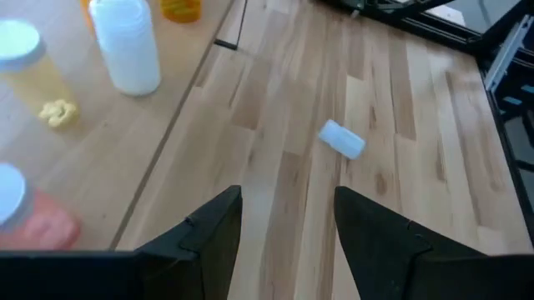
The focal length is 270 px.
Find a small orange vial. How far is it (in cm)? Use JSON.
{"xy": [186, 16], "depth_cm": 24.0}
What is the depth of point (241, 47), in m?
0.457
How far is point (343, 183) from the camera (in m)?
0.379
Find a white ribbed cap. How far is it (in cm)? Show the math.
Pixel: (22, 48)
Opposite edges: (22, 21), (22, 69)
Apparent size = 69 - 21 = 48 px
True size ≈ 2.4 cm
Distance = focal length · true size / apparent size = 270 · 2.4 / 48 = 13.5 cm
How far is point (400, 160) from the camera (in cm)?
42.3
